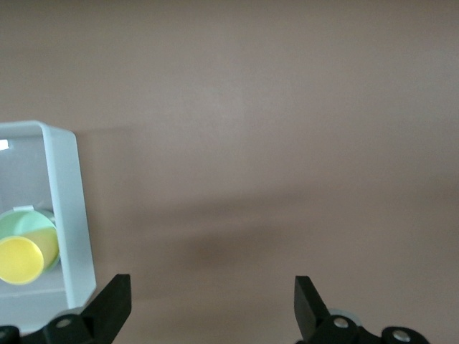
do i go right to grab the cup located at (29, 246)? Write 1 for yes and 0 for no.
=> 0
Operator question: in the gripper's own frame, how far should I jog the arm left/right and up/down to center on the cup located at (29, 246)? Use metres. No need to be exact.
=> 0.31 left and 0.08 down
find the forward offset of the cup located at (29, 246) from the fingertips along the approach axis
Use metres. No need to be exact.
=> 0.27
